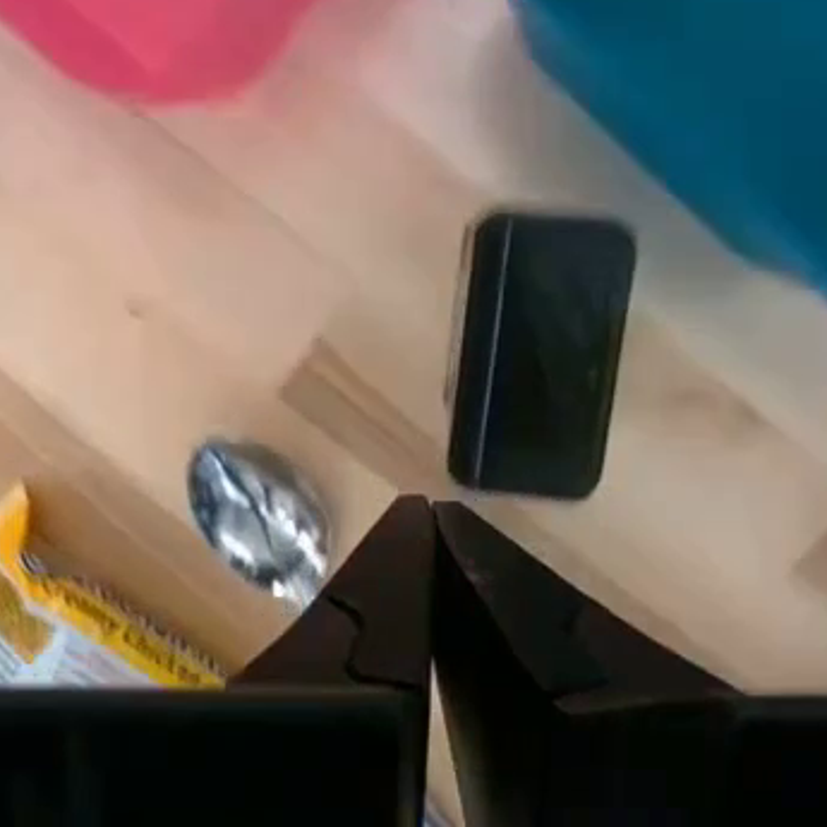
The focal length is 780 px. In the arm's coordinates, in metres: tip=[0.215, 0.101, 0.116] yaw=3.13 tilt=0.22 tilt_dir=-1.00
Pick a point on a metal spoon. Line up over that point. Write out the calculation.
Metal spoon: at (260, 514)
Where the gripper would land: (442, 443)
Offset right in the picture ≈ -0.056 m
Offset up in the picture ≈ -0.040 m
Picture right, in the arm's axes = (cos(yaw), sin(yaw)) = (cos(3.13), sin(3.13)) = (-1.000, 0.012)
Picture up, in the arm's axes = (-sin(yaw), cos(yaw)) = (-0.012, -1.000)
Move = offset right × picture right + offset up × picture up = -0.056 × (-1.000, 0.012) + (-0.040) × (-0.012, -1.000) = (0.056, 0.039) m
New position = tip + move = (0.215, 0.101) + (0.056, 0.039) = (0.271, 0.140) m
Length of the move = √(0.056² + 0.039²) = 0.068 m
Lined up before the move (within 0.02 m)? 0.068 ≥ 0.02, so no
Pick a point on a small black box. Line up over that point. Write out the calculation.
Small black box: at (545, 353)
Where the gripper would land: (442, 443)
Offset right in the picture ≈ 0.020 m
Offset up in the picture ≈ 0.019 m
Picture right, in the arm's axes = (cos(yaw), sin(yaw)) = (cos(3.13), sin(3.13)) = (-1.000, 0.012)
Picture up, in the arm's axes = (-sin(yaw), cos(yaw)) = (-0.012, -1.000)
Move = offset right × picture right + offset up × picture up = 0.020 × (-1.000, 0.012) + 0.019 × (-0.012, -1.000) = (-0.020, -0.019) m
New position = tip + move = (0.215, 0.101) + (-0.020, -0.019) = (0.195, 0.082) m
Length of the move = √((-0.020)² + (-0.019)²) = 0.028 m
Lined up before the move (within 0.02 m)? 0.028 ≥ 0.02, so no
